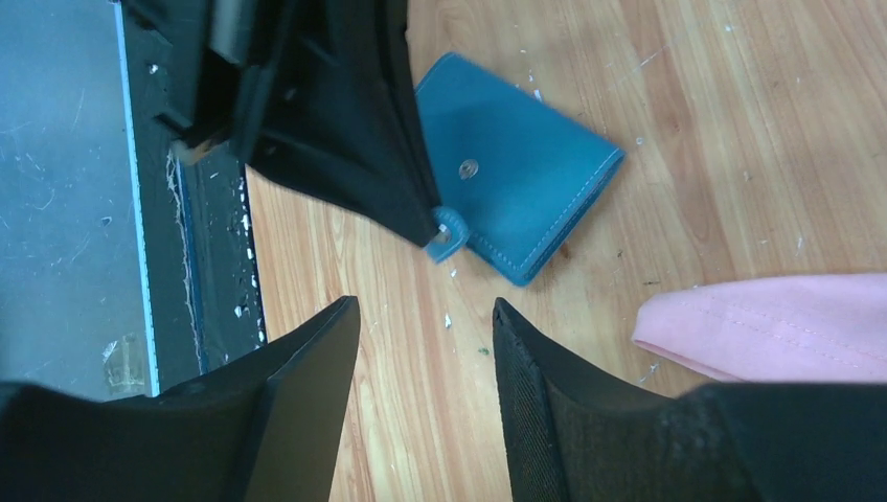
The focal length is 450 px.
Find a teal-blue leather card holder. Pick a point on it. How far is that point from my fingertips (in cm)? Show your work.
Where the fingertips would meet: at (421, 307), depth ≈ 14.9 cm
Teal-blue leather card holder: at (525, 167), depth ≈ 20.6 cm
Ahead = object depth − fingertip depth = 20.6 − 14.9 = 5.7 cm
Right of the fingertips ≈ 4.5 cm
Down from the fingertips ≈ -5.6 cm
Total distance = √(ahead² + right² + down²) = √(5.7² + 4.5² + (-5.6)²) = 9.2 cm
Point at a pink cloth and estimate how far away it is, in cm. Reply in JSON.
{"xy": [780, 328], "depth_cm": 17.0}
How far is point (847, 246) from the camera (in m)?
0.169
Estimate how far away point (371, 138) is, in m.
0.157
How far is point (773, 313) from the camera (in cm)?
17.1
